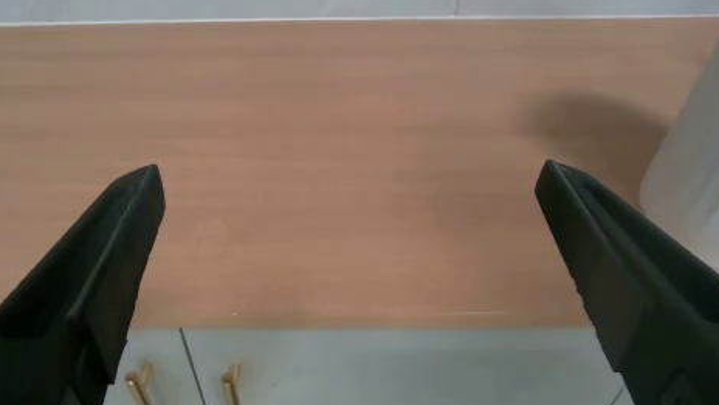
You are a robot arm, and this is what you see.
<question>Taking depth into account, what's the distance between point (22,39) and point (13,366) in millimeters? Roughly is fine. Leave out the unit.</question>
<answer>881</answer>
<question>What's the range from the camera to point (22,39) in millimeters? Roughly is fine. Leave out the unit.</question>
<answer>745</answer>
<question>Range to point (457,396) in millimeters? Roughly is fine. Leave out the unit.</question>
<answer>493</answer>
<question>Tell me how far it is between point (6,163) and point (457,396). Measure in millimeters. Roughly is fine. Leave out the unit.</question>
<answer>520</answer>
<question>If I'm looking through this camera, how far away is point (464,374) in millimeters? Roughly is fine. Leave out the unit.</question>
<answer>463</answer>
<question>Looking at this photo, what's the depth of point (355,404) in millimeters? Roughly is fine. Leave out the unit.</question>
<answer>488</answer>
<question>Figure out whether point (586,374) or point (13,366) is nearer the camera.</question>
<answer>point (13,366)</answer>
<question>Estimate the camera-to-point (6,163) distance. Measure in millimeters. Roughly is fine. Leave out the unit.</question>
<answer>494</answer>
